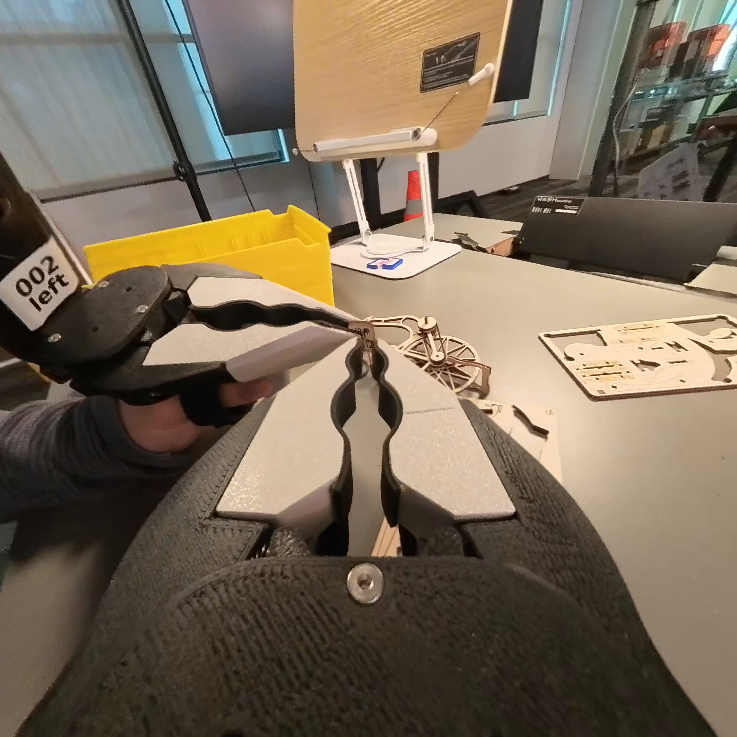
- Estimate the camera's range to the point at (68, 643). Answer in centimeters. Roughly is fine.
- Roughly 15 centimeters from the viewpoint.
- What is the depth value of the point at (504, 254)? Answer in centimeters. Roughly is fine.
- Its depth is about 55 centimeters.
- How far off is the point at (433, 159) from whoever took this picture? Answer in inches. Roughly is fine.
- 65 inches.
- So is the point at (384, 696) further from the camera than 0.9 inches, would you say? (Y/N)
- Y
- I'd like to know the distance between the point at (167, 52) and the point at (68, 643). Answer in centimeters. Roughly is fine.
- It comes to 294 centimeters.
